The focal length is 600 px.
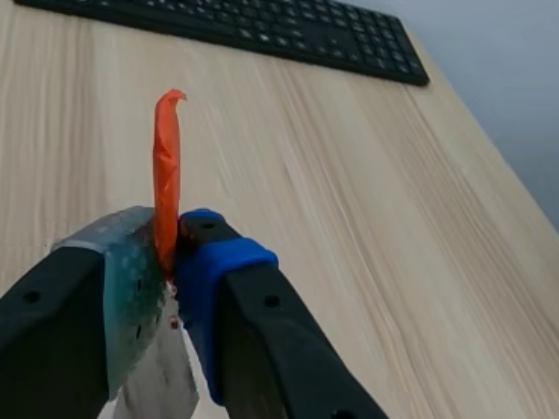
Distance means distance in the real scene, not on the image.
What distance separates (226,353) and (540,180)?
75.0cm

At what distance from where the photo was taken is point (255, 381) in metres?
0.082

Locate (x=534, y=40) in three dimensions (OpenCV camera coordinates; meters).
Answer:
(0.285, -0.191, 0.695)

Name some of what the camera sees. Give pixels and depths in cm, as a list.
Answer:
- black keyboard (217, 3): 56.2 cm

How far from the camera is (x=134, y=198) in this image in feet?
1.217

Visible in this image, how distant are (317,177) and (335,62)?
0.579ft

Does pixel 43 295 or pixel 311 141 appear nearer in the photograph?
pixel 43 295

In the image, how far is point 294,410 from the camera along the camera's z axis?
2.66 inches

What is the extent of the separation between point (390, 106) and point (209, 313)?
1.659 feet

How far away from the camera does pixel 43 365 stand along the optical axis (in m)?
0.081

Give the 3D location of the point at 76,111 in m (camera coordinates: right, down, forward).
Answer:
(-0.143, -0.069, 0.407)

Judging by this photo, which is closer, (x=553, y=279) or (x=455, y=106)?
(x=553, y=279)

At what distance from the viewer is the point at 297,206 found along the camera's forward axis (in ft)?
1.402

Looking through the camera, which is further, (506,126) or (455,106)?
(506,126)

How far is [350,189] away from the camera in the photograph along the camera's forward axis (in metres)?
0.465

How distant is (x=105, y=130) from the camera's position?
0.405 m

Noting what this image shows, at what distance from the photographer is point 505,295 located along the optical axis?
17.56 inches

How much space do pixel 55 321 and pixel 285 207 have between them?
0.340 meters
